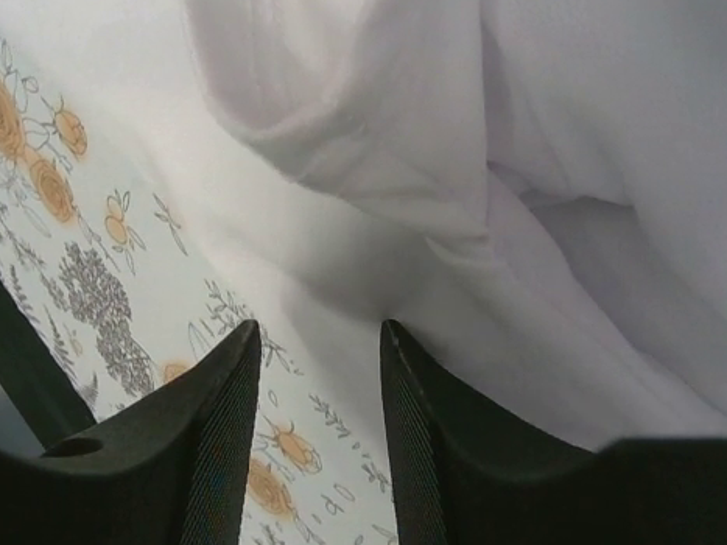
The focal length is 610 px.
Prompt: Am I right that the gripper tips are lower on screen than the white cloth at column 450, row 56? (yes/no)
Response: Yes.

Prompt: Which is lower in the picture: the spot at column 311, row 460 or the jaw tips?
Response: The spot at column 311, row 460.

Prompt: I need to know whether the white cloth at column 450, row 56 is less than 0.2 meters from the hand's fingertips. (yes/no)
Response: Yes.

